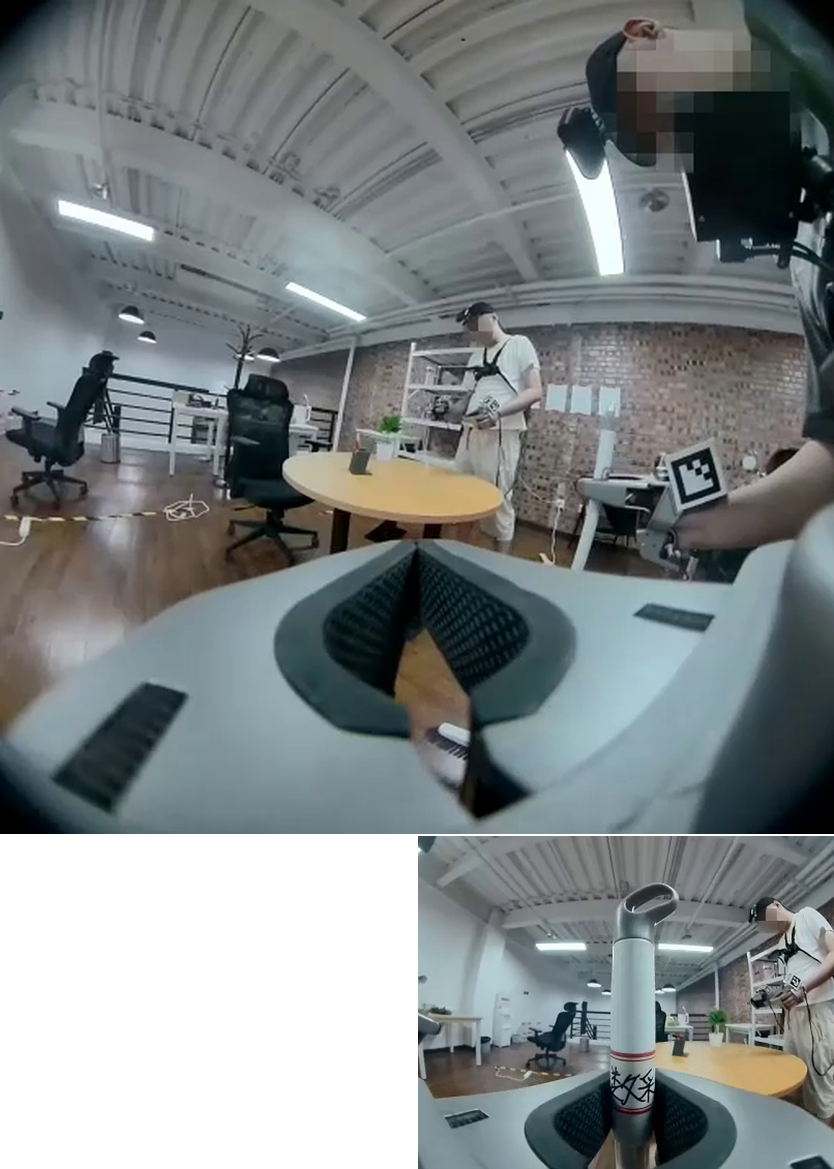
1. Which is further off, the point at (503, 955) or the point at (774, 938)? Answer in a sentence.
Looking at the point at (503, 955) and the point at (774, 938), the one further back is the point at (503, 955).
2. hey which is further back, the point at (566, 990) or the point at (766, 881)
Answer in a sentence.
From the camera's viewpoint, the farther of the point at (566, 990) and the point at (766, 881) is the point at (566, 990).
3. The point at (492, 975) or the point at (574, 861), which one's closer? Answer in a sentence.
Between the point at (492, 975) and the point at (574, 861), the nearer to the camera turns out to be the point at (574, 861).
